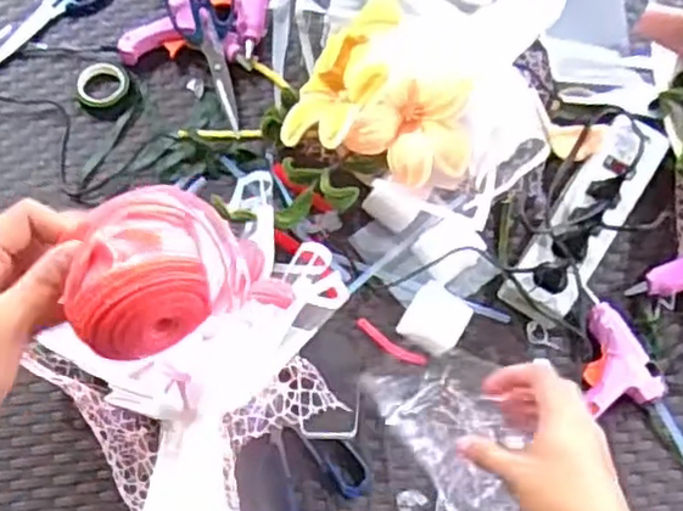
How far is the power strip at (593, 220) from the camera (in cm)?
76.1
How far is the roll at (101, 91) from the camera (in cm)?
82.4
